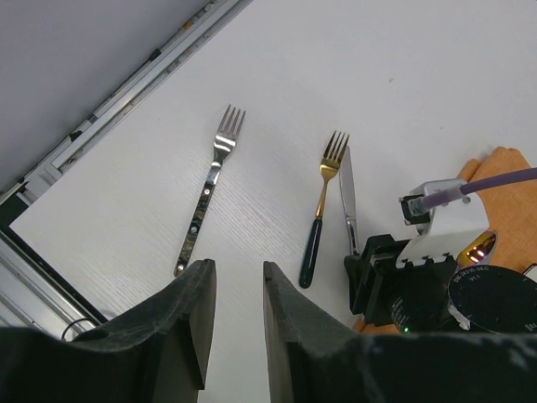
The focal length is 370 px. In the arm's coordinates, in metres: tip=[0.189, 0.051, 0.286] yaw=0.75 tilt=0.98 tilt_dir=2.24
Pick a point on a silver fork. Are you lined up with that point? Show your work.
Silver fork: pixel (225, 138)
Spot straight below the gripper: (218, 260)
Error right in the image ≈ 0.005 m
Error up in the image ≈ 0.143 m
Image right, in the arm's axes = (cos(yaw), sin(yaw)) = (cos(0.75), sin(0.75)) = (0.732, 0.682)
Image up, in the arm's axes = (-sin(yaw), cos(yaw)) = (-0.682, 0.732)
Move = error right · image right + error up · image up = 0.005 · (0.732, 0.682) + 0.143 · (-0.682, 0.732) = (-0.094, 0.108) m
New position = tip + move = (0.189, 0.051) + (-0.094, 0.108) = (0.095, 0.159) m
Length of the move = √((-0.094)² + 0.108²) = 0.143 m
Lined up (within 0.02 m)? 0.143 ≥ 0.02, so no
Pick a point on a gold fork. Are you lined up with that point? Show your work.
Gold fork: pixel (336, 146)
Spot straight below the gripper: (218, 260)
Error right in the image ≈ 0.143 m
Error up in the image ≈ 0.142 m
Image right, in the arm's axes = (cos(yaw), sin(yaw)) = (cos(0.75), sin(0.75)) = (0.732, 0.682)
Image up, in the arm's axes = (-sin(yaw), cos(yaw)) = (-0.682, 0.732)
Move = error right · image right + error up · image up = 0.143 · (0.732, 0.682) + 0.142 · (-0.682, 0.732) = (0.008, 0.201) m
New position = tip + move = (0.189, 0.051) + (0.008, 0.201) = (0.197, 0.252) m
Length of the move = √(0.008² + 0.201²) = 0.201 m
Lined up (within 0.02 m)? 0.201 ≥ 0.02, so no
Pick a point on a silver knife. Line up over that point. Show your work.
Silver knife: pixel (347, 185)
Spot straight below the gripper: (218, 260)
Error right in the image ≈ 0.157 m
Error up in the image ≈ 0.094 m
Image right, in the arm's axes = (cos(yaw), sin(yaw)) = (cos(0.75), sin(0.75)) = (0.732, 0.682)
Image up, in the arm's axes = (-sin(yaw), cos(yaw)) = (-0.682, 0.732)
Move = error right · image right + error up · image up = 0.157 · (0.732, 0.682) + 0.094 · (-0.682, 0.732) = (0.051, 0.176) m
New position = tip + move = (0.189, 0.051) + (0.051, 0.176) = (0.240, 0.227) m
Length of the move = √(0.051² + 0.176²) = 0.183 m
Lined up already (within 0.02 m)? 0.183 ≥ 0.02, so no
